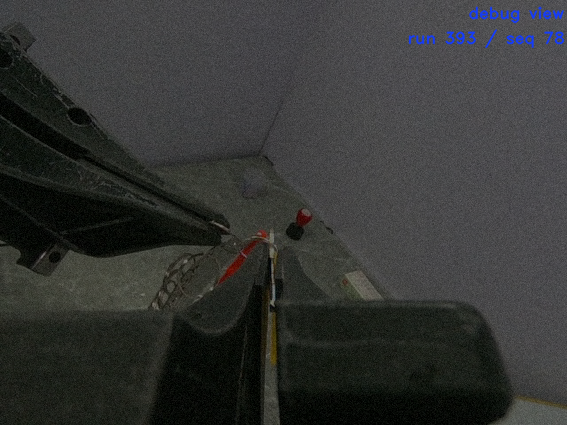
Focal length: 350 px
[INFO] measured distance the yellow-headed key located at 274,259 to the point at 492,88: 65.0 cm
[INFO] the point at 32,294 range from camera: 50.8 cm
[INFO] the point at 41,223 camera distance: 16.2 cm
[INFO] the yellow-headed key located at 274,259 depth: 12.1 cm
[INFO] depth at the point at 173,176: 82.3 cm
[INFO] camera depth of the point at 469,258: 70.0 cm
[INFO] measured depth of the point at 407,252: 79.6 cm
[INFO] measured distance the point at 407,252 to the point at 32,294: 70.9 cm
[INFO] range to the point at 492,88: 60.9 cm
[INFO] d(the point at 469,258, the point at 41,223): 72.6 cm
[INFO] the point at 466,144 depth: 65.9 cm
